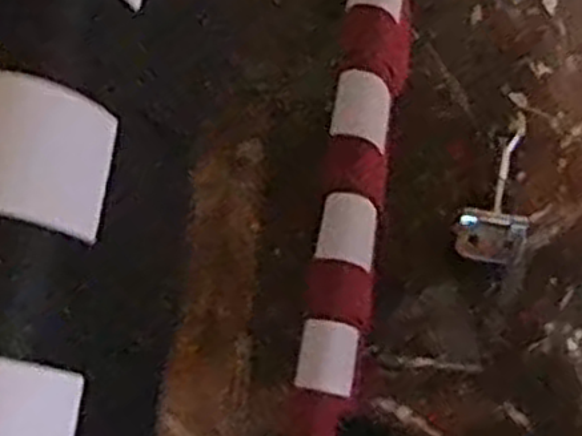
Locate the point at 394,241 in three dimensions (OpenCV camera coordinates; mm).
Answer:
(95, 21, 844)

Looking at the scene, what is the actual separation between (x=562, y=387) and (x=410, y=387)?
13.6 centimetres

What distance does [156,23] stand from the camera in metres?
0.884

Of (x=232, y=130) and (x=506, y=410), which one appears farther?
(x=232, y=130)

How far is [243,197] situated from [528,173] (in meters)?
0.273

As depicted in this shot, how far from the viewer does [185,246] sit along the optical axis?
2.883ft

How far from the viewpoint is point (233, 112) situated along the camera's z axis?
90.4 cm

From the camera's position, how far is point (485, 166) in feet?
2.883

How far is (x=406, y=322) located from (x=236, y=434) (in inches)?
7.34

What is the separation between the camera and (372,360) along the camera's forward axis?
0.830 m

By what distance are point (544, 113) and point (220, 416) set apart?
424 mm

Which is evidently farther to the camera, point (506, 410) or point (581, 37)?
point (581, 37)

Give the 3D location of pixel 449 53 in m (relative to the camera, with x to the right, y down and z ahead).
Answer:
(0.153, -0.159, 0.899)

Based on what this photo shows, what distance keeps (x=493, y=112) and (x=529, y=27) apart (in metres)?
0.102

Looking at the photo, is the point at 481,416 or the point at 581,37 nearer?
the point at 481,416

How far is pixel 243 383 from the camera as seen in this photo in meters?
0.862

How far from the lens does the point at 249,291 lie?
2.889 feet

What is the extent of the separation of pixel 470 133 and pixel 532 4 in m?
0.161

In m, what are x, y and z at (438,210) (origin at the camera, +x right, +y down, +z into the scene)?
(0.135, -0.007, 0.845)

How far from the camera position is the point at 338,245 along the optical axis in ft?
2.254

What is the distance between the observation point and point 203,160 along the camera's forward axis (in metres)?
0.887
